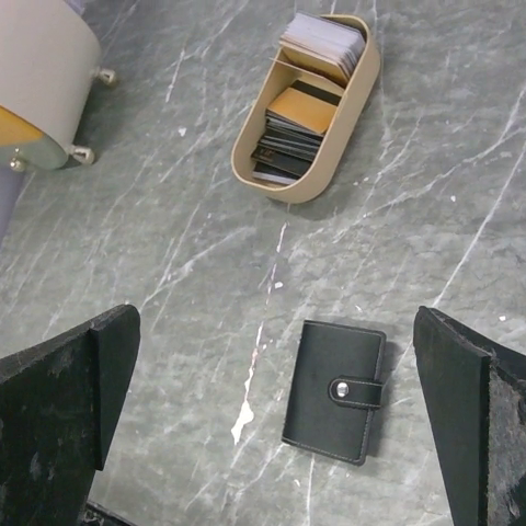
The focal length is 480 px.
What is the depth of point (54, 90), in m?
0.581
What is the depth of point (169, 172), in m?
0.587
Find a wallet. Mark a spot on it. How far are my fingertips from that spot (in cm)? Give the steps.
Where the fingertips would meet: pixel (275, 320), depth: about 14.9 cm
Wallet: pixel (334, 399), depth: about 37.8 cm
Ahead = object depth - fingertip depth = 37.8 - 14.9 = 22.9 cm
Right of the fingertips: about 3.9 cm
Down from the fingertips: about 9.2 cm
Total distance = sqrt(ahead^2 + right^2 + down^2) = sqrt(22.9^2 + 3.9^2 + 9.2^2) = 25.0 cm
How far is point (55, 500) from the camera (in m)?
0.099
